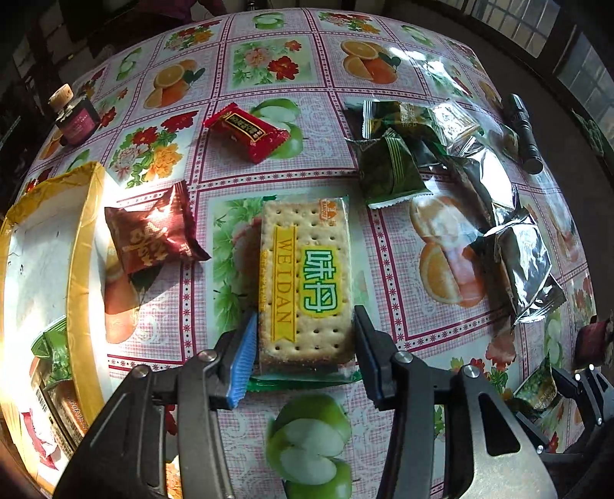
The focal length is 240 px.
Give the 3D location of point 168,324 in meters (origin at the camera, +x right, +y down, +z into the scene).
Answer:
(-0.079, 0.041, 0.116)

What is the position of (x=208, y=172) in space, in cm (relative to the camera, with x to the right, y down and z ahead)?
(-7.0, -5.8, 15.4)

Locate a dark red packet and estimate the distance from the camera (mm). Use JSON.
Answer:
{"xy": [154, 234], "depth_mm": 107}

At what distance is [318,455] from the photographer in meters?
0.094

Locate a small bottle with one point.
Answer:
(75, 115)

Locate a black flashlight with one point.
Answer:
(524,133)

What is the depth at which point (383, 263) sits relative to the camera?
13.8 cm

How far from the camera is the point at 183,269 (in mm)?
129

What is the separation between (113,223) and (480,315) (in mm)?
249

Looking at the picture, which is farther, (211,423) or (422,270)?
(422,270)

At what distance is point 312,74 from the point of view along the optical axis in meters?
0.202

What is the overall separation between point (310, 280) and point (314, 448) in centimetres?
9.5

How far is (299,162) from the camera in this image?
16.0 cm

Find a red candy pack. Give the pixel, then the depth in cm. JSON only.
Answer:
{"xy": [248, 133], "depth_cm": 14.9}

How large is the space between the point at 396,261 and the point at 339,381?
7.9 cm

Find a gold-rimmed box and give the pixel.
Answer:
(83, 269)

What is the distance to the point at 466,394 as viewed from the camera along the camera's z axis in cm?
5.2

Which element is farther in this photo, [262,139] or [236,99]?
[236,99]

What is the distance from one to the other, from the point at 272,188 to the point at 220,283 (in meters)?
0.069

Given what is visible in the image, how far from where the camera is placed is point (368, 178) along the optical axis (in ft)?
0.466

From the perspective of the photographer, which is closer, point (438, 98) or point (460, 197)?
point (460, 197)

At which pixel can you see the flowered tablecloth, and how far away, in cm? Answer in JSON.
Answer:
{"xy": [384, 269], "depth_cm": 13.7}

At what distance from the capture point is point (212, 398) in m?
0.062
